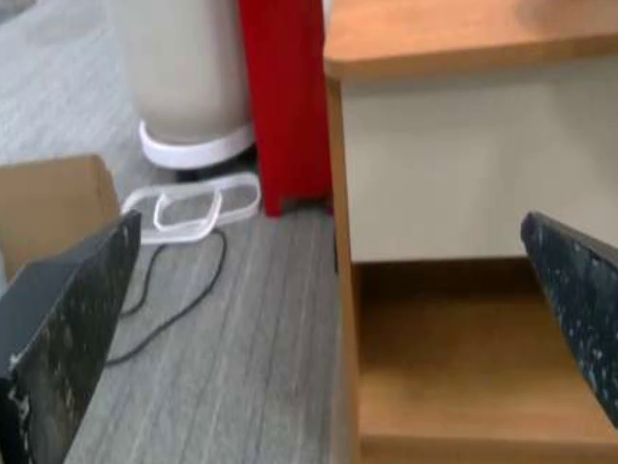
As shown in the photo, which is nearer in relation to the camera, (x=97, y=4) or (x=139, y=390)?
(x=139, y=390)

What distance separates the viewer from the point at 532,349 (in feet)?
2.092

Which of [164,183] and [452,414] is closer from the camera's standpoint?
[452,414]

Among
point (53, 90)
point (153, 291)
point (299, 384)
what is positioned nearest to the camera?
point (299, 384)

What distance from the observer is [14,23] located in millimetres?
2591

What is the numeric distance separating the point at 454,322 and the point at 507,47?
1.304 ft

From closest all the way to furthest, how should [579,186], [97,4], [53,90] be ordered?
[579,186]
[53,90]
[97,4]

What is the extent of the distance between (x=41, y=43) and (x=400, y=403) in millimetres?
2350

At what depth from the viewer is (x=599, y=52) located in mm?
339

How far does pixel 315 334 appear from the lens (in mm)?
793

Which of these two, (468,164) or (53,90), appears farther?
(53,90)

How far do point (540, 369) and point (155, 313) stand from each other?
0.640m

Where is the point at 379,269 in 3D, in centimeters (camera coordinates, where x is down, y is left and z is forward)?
(4.6, -11.5, 76.9)

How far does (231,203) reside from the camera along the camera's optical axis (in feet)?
3.472

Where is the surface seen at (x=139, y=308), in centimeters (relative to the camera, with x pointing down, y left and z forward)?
(11.0, 32.6, 87.1)

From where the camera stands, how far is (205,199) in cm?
107.7

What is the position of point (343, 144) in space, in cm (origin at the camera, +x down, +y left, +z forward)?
(-5.8, -3.0, 40.6)

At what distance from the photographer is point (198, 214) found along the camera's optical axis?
3.432 ft

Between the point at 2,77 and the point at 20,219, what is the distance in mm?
1444

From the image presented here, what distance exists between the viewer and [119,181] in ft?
3.946

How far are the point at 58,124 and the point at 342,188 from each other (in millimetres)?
1431

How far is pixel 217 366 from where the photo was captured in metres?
0.766

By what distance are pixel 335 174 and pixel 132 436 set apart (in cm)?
47.9
